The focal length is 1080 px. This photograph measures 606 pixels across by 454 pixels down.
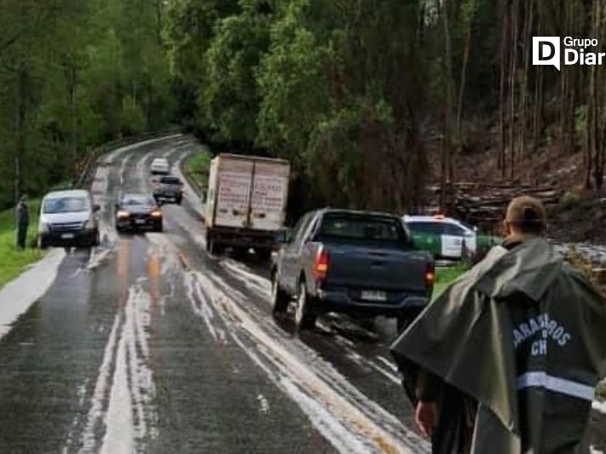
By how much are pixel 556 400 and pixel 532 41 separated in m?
53.2

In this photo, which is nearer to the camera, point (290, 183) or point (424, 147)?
point (424, 147)

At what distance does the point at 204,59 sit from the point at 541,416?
47.2m

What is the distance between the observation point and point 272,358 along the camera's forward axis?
12834mm

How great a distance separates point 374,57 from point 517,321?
29500 millimetres

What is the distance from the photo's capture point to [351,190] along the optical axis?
1335 inches

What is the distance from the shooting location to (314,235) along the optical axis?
54.8 feet

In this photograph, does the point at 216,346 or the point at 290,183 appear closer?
the point at 216,346

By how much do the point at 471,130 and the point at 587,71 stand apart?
1440 centimetres

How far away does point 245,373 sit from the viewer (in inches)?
459

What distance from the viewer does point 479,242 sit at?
3116 centimetres

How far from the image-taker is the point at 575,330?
14.3 ft

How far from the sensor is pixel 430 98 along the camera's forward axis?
34306mm

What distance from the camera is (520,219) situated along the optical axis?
4623 millimetres

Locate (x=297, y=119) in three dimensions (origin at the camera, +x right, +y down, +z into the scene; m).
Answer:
(-0.17, -3.56, 35.91)

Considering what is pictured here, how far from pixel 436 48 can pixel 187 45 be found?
1904 centimetres

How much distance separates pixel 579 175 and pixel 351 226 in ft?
106

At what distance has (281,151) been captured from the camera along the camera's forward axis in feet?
140

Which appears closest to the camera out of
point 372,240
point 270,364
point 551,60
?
point 270,364

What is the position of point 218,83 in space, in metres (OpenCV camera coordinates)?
(-3.61, -6.17, 46.29)

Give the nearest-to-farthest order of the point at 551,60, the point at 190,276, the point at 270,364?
the point at 270,364 < the point at 190,276 < the point at 551,60

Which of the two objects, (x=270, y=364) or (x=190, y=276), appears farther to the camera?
(x=190, y=276)

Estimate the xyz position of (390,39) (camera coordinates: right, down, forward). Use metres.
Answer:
(2.67, -5.70, 32.92)
